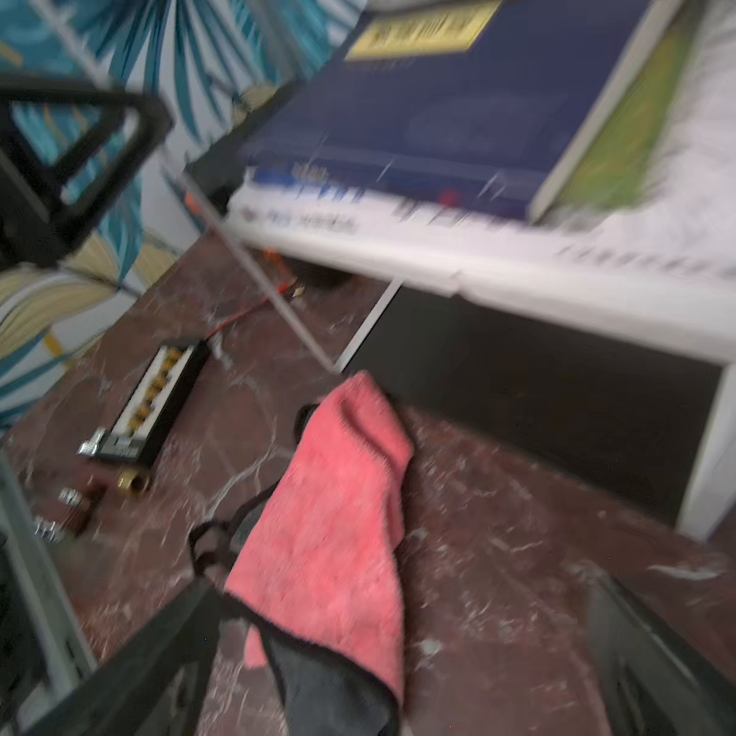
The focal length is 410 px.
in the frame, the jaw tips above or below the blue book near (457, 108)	below
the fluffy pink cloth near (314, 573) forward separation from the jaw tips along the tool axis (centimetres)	13
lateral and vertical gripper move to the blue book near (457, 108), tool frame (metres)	0.02 right; 0.10 up
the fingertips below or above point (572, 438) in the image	below
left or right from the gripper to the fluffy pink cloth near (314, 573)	left
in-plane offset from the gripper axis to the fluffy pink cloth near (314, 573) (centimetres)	6 left; 16 down
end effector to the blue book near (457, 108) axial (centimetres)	14
